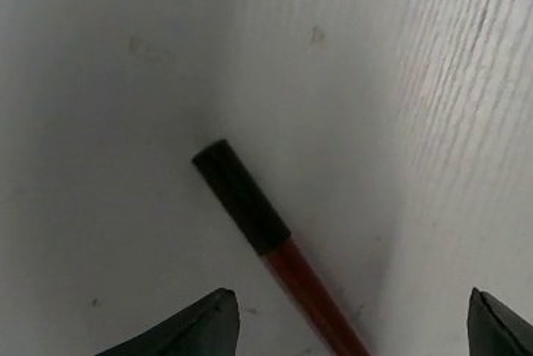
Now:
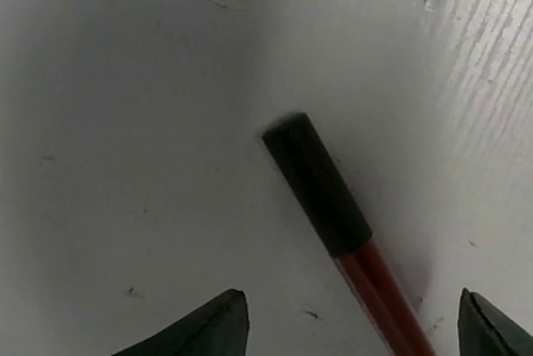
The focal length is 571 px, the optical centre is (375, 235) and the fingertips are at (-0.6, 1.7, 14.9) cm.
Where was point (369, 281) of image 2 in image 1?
[293, 275]
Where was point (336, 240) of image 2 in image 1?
[261, 241]
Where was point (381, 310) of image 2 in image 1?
[306, 300]
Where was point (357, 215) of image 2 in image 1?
[276, 219]
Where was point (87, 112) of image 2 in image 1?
[50, 152]
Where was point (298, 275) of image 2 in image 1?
[235, 276]
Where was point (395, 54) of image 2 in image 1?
[295, 87]
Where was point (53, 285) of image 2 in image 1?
[28, 301]
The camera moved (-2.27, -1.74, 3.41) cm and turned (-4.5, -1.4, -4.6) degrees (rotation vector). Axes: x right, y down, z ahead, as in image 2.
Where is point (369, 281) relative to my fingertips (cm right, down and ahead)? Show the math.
Match in image 1: (293, 275)
Lens distortion: small
Without the rotation = (293, 275) rotated by (4.5, 1.4, 4.6) degrees = (306, 224)
Parallax in x = 306 - 369 = -63 px
Pixels from centre = 306 - 375 = -69 px
Depth = (focal length * move right - pixels from centre * move ahead) / parallax = (571 * (-2.27) - (-69) * 3.41) / (-63) = (-1296.17 - (-235.29)) / (-63) = -1060.88 / (-63) = 16.8 cm
Right of the camera = (x - centre x) * depth / focal length = (369 - 375) * 16.8 / 571 = -0.2 cm
Down from the camera = (y - centre y) * depth / focal length = (281 - 235) * 16.8 / 571 = 1.4 cm
Offset = (right, down, depth) - fingertips = (-0.2, 1.4, 16.8) - (-0.6, 1.7, 14.9) = (0.4, -0.3, 1.9) cm
Between the fingers? maybe
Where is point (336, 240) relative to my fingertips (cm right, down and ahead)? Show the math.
Match in image 1: (261, 241)
Lens distortion: small
Without the rotation = (261, 241) rotated by (4.5, 1.4, 4.6) degrees = (277, 188)
Parallax in x = 277 - 336 = -59 px
Pixels from centre = 277 - 375 = -98 px
Depth = (focal length * move right - pixels from centre * move ahead) / parallax = (571 * (-2.27) - (-98) * 3.41) / (-59) = (-1296.17 - (-334.18)) / (-59) = -961.99 / (-59) = 16.3 cm
Right of the camera = (x - centre x) * depth / focal length = (336 - 375) * 16.3 / 571 = -1.1 cm
Down from the camera = (y - centre y) * depth / focal length = (240 - 235) * 16.3 / 571 = 0.1 cm
Offset = (right, down, depth) - fingertips = (-1.1, 0.1, 16.3) - (-0.6, 1.7, 14.9) = (-0.5, -1.6, 1.4) cm
Between the fingers? no
